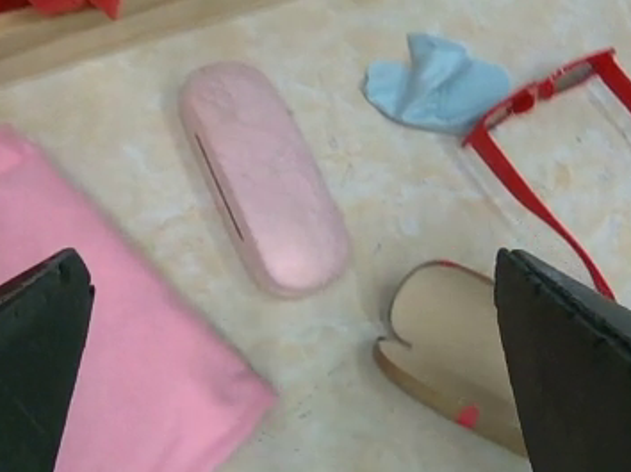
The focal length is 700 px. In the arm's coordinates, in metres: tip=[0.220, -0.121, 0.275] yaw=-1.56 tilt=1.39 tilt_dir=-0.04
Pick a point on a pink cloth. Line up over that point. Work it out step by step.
Pink cloth: at (166, 401)
Where the gripper would land: (193, 444)
Gap right in the image ~ -0.015 m
Gap up in the image ~ 0.020 m
Image right, in the arm's axes = (cos(yaw), sin(yaw)) = (cos(-1.56), sin(-1.56)) = (0.011, -1.000)
Image up, in the arm's axes = (-sin(yaw), cos(yaw)) = (1.000, 0.011)
Move = gap right * image right + gap up * image up = -0.015 * (0.011, -1.000) + 0.020 * (1.000, 0.011) = (0.020, 0.015) m
Target = tip + move = (0.220, -0.121) + (0.020, 0.015) = (0.240, -0.106) m
Distance to move = sqrt(0.020**2 + 0.015**2) = 0.025 m
Lined up before the move (within 0.02 m)? 0.025 >= 0.02, so no
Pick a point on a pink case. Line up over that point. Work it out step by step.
Pink case: at (282, 214)
Where the gripper would land: (193, 444)
Gap right in the image ~ 0.042 m
Gap up in the image ~ 0.127 m
Image right, in the arm's axes = (cos(yaw), sin(yaw)) = (cos(-1.56), sin(-1.56)) = (0.011, -1.000)
Image up, in the arm's axes = (-sin(yaw), cos(yaw)) = (1.000, 0.011)
Move = gap right * image right + gap up * image up = 0.042 * (0.011, -1.000) + 0.127 * (1.000, 0.011) = (0.127, -0.041) m
Target = tip + move = (0.220, -0.121) + (0.127, -0.041) = (0.347, -0.162) m
Distance to move = sqrt(0.127**2 + (-0.041)**2) = 0.133 m
Lined up before the move (within 0.02 m)? 0.133 >= 0.02, so no
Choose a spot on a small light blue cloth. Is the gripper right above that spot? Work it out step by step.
Small light blue cloth: at (448, 88)
Where the gripper would land: (193, 444)
Gap right in the image ~ 0.170 m
Gap up in the image ~ 0.254 m
Image right, in the arm's axes = (cos(yaw), sin(yaw)) = (cos(-1.56), sin(-1.56)) = (0.011, -1.000)
Image up, in the arm's axes = (-sin(yaw), cos(yaw)) = (1.000, 0.011)
Move = gap right * image right + gap up * image up = 0.170 * (0.011, -1.000) + 0.254 * (1.000, 0.011) = (0.256, -0.167) m
Target = tip + move = (0.220, -0.121) + (0.256, -0.167) = (0.476, -0.288) m
Distance to move = sqrt(0.256**2 + (-0.167)**2) = 0.306 m
Lined up (within 0.02 m)? 0.306 >= 0.02, so no
